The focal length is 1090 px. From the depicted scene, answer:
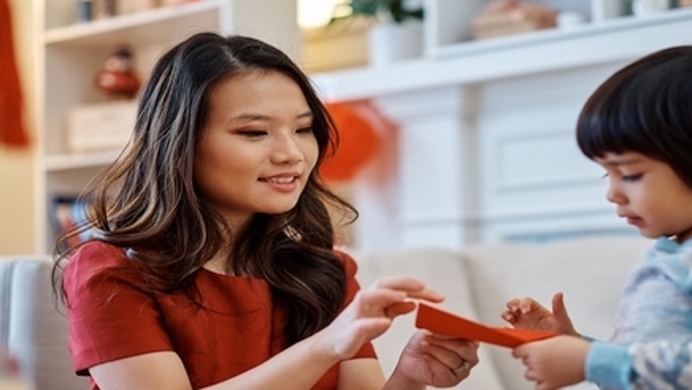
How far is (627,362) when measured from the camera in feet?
3.27

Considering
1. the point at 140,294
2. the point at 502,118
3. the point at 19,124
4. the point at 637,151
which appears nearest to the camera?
the point at 19,124

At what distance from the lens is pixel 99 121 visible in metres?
3.62

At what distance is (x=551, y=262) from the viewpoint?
223cm

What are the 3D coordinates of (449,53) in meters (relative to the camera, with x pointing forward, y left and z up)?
(2.91, -0.28, 0.38)

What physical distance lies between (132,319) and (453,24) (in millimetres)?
1873

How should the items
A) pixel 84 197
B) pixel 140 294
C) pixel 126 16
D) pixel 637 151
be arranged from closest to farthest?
pixel 637 151 < pixel 140 294 < pixel 84 197 < pixel 126 16

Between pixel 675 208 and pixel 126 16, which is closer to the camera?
pixel 675 208

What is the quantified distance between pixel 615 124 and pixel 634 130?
22 millimetres

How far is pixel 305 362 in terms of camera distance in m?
1.22

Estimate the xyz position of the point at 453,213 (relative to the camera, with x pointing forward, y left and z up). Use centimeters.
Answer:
(299, -29, -5)

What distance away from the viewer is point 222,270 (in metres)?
1.55

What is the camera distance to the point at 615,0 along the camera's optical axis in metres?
2.72

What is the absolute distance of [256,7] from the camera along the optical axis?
3.28 m

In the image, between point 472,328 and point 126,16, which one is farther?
point 126,16

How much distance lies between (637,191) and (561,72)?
175 cm

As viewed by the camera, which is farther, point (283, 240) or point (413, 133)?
point (413, 133)

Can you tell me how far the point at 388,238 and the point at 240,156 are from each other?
1724 mm

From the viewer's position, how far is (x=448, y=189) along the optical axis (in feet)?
9.85

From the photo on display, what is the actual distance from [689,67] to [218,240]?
27.9 inches

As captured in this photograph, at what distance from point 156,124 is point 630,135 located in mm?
735

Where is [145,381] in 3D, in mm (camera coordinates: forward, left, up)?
(1330, 243, -226)

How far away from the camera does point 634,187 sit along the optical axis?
1074 mm
